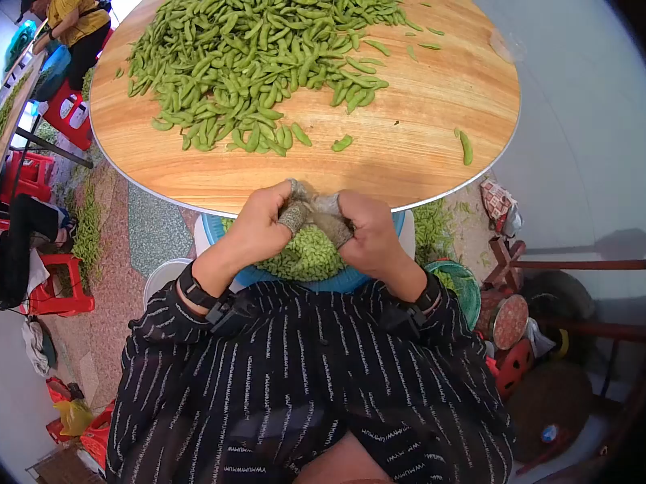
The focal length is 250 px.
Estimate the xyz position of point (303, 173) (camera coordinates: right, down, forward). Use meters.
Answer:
(-0.026, -0.091, 0.323)

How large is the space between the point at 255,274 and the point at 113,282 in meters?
1.141

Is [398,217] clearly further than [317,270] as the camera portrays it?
No

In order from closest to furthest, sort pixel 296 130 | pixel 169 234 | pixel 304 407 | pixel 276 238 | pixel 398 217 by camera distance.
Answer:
pixel 304 407 < pixel 276 238 < pixel 296 130 < pixel 398 217 < pixel 169 234

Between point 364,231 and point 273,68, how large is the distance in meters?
0.277

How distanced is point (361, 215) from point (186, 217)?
106.1 centimetres

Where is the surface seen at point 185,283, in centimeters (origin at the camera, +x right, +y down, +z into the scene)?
(-15.0, 4.7, 23.9)

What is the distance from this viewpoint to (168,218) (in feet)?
3.429

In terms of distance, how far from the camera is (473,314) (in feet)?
2.392

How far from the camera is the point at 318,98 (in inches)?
12.96

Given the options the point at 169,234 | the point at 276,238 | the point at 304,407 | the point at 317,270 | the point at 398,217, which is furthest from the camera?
the point at 169,234

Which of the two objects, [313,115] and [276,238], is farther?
[313,115]

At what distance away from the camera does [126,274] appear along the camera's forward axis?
100.6 cm

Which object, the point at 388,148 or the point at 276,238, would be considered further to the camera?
the point at 388,148

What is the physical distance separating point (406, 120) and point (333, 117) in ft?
0.377

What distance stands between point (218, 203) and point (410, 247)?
16.97 inches

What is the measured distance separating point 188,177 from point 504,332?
1.195 m

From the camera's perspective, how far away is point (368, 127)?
1.088 ft

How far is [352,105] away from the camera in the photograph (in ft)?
1.078

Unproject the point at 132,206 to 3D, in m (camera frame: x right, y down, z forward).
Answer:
(-1.020, -0.182, 1.034)

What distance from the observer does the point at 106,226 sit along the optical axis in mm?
1016

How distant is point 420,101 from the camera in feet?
1.115

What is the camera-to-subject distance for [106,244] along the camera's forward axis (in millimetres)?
1009
